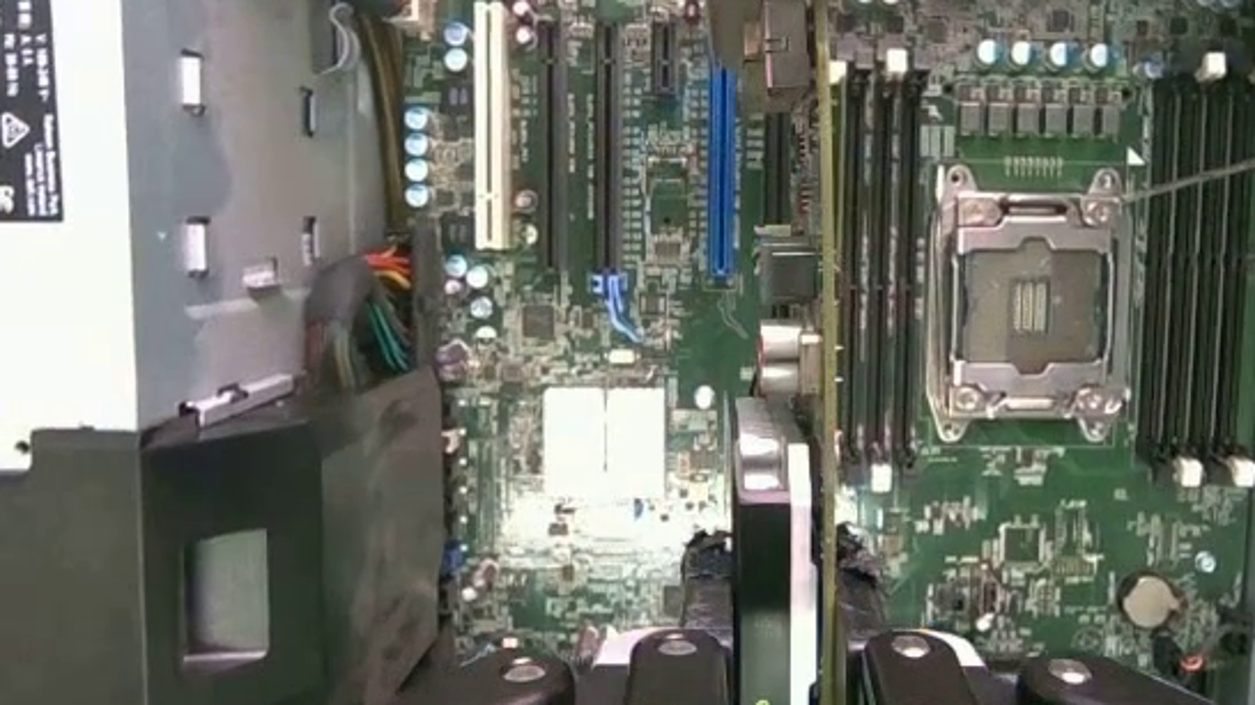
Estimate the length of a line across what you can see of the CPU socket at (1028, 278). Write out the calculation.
Physical size ≈ 8.3 cm
Edge pixels: (1025, 416), (1031, 194)
Size in pixels = √((1031 − 1025)² + (416 − 194)²) = 222 px
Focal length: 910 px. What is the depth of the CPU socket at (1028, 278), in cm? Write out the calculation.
Depth = focal length × physical size ÷ size in pixels = 910 × 8.3 ÷ 222 = 34.0 cm
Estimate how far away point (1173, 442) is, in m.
0.340
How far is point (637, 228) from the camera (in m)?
0.332
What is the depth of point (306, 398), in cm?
24.3
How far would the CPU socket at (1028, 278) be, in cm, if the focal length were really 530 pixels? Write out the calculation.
Depth = focal length × physical size ÷ size in pixels = 530 × 8.3 ÷ 222 = 19.8 cm
